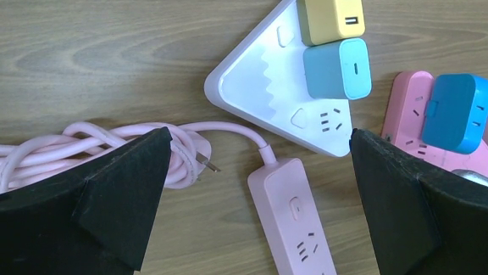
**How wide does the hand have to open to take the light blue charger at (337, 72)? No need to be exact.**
5 centimetres

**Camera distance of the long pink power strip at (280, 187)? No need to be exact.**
26 centimetres

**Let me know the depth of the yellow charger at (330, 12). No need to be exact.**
23 centimetres

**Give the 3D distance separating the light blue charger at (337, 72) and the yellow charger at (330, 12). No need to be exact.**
4 centimetres

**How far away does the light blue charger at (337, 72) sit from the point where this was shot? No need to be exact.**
23 centimetres

